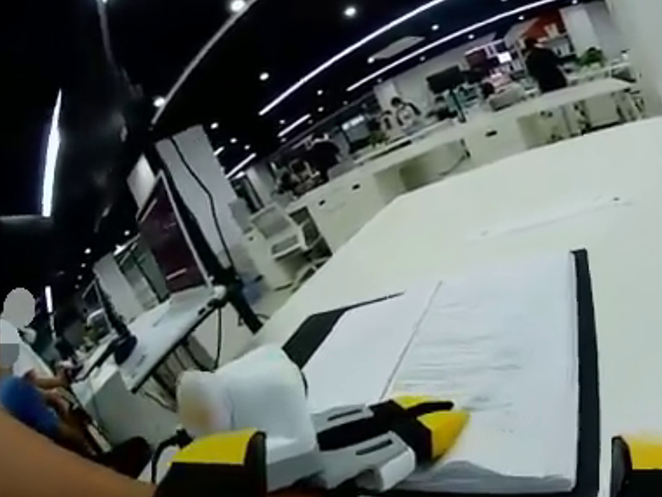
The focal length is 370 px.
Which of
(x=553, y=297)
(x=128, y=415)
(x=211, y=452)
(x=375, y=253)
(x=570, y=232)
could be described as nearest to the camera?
(x=211, y=452)

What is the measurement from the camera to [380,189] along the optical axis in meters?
2.81

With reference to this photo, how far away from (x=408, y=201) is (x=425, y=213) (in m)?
0.24

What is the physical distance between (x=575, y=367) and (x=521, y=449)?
0.271 feet

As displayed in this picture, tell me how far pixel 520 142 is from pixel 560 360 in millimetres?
2242

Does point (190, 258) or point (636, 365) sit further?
point (190, 258)

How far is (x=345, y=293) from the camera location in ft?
2.23

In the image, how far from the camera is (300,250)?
350.2 centimetres

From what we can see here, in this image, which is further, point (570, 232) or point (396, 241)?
point (396, 241)

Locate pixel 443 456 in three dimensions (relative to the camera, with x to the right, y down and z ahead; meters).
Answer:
(0.073, 0.149, 0.224)

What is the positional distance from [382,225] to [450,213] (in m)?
0.26

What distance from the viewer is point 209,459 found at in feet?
0.41

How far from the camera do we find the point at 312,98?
6.10 m

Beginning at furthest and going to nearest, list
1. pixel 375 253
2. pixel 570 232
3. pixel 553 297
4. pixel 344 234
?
1. pixel 344 234
2. pixel 375 253
3. pixel 570 232
4. pixel 553 297

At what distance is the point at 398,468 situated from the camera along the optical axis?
197 mm

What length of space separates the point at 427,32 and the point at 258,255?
470.1 cm

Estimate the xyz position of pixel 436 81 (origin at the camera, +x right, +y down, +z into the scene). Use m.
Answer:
(1.523, -2.713, 5.293)

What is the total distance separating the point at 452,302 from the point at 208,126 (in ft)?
19.13

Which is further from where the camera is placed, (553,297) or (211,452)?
(553,297)

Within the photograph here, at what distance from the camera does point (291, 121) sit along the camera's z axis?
6.30 metres

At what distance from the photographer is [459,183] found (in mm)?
999

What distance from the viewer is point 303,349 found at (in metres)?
0.56

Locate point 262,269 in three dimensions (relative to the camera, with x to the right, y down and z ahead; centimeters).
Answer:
(-74.6, 21.0, 391.2)
